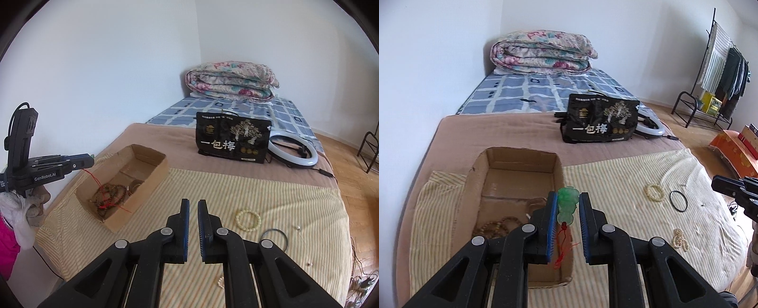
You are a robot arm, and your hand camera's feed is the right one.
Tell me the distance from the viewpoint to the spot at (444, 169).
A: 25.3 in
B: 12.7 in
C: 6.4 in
B
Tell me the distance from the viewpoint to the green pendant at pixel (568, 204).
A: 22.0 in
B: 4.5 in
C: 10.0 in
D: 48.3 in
B
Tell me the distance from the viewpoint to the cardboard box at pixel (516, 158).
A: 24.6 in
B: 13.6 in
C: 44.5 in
B
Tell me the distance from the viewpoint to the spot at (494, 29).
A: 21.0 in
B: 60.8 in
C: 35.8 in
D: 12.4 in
C
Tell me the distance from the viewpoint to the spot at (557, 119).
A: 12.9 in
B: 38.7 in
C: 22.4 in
C
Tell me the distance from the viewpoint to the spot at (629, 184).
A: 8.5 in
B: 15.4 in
B
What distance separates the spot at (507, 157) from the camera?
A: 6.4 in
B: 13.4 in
B
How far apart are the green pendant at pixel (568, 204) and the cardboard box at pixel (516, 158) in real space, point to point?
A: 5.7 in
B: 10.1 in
B
